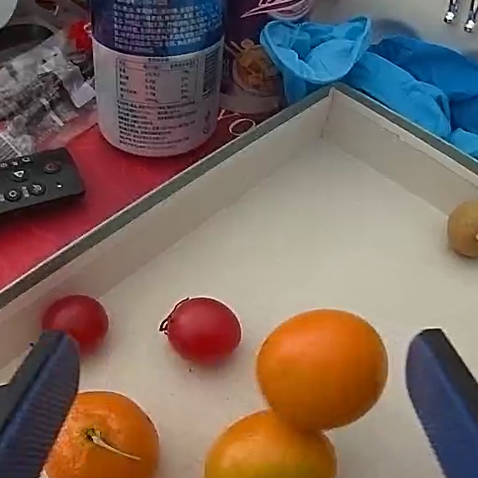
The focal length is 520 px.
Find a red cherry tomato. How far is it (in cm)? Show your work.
Location: (200, 328)
Opposite edges: (177, 304), (229, 355)
Span in pixels = √((229 − 177)² + (355 − 304)²) = 73 px
True span ≈ 2.5 cm
Distance = focal length × true span / span in pixels = 520 × 2.5 / 73 = 17.8 cm
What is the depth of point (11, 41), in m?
0.28
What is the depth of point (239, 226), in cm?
22.5
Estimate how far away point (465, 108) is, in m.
0.26
